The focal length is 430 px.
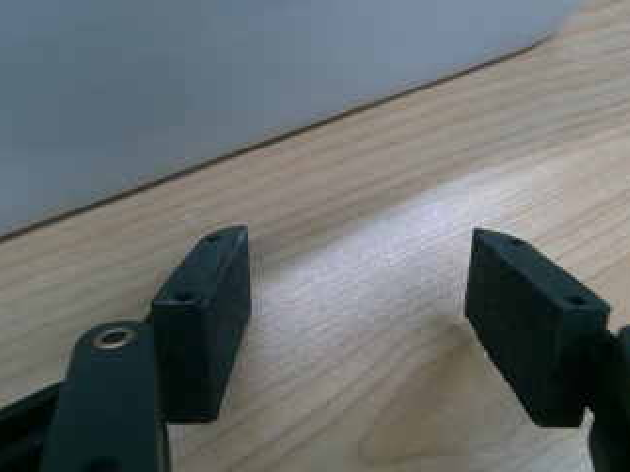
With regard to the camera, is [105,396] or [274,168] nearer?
[105,396]

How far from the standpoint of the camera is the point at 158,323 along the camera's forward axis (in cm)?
6.7

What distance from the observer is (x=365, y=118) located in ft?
0.48

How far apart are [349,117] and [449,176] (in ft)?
0.13

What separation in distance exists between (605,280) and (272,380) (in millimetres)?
96

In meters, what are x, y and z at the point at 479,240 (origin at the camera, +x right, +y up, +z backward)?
(0.034, -0.001, -0.089)

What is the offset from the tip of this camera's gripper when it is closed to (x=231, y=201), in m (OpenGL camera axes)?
(-0.035, 0.018, -0.011)

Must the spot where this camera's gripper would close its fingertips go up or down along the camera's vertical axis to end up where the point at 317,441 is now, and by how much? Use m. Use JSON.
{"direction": "down", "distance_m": 0.037}

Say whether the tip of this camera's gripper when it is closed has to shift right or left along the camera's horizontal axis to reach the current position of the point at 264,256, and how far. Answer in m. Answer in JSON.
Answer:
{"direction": "left", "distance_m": 0.024}

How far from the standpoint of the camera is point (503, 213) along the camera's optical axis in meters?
0.13

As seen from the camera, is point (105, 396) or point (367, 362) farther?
point (367, 362)

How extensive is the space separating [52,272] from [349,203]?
8.2cm

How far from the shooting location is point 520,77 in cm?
16.4

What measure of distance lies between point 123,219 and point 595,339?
0.369 ft

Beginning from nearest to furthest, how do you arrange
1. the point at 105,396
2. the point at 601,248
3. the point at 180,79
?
the point at 105,396 → the point at 180,79 → the point at 601,248

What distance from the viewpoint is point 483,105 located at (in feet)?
0.51

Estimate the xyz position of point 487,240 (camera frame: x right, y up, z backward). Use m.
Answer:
(0.035, -0.001, -0.086)

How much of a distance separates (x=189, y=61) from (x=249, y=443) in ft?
0.28

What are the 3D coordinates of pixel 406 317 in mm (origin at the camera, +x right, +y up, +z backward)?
(23, -21, -109)

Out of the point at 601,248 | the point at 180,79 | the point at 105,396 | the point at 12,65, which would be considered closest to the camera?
the point at 105,396

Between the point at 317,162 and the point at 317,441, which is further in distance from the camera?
the point at 317,162

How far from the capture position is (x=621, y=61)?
17.3cm

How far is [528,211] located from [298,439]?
0.309 feet

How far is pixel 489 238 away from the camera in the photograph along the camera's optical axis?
8.7 centimetres

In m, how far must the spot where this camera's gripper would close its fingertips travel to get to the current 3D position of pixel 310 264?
0.01

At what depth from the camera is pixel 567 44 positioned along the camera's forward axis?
17.8 cm

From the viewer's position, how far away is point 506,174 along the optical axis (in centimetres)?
13.8
